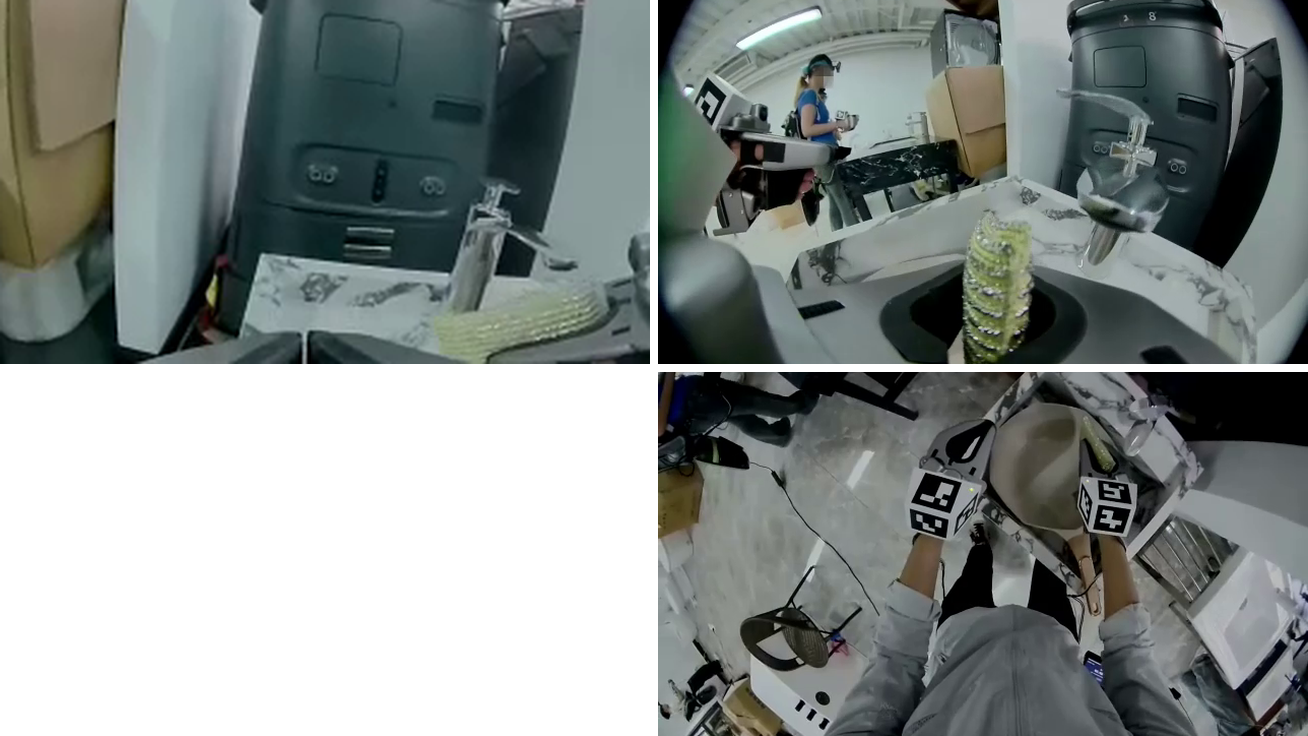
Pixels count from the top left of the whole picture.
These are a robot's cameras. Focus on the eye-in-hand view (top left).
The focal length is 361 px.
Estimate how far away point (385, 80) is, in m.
0.703
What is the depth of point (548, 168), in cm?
84.9
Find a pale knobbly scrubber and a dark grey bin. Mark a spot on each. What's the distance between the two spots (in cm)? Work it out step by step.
Pale knobbly scrubber: pixel (519, 321), depth ≈ 21.6 cm
Dark grey bin: pixel (366, 126), depth ≈ 71.6 cm
Gap in the image plane ≈ 17.7 cm
Depth gap = 71.6 - 21.6 = 50.0 cm
Distance = √(gap in the image plane² + depth gap²) = √(17.7² + 50.0²) = 53.0 cm
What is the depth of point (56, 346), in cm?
79.4
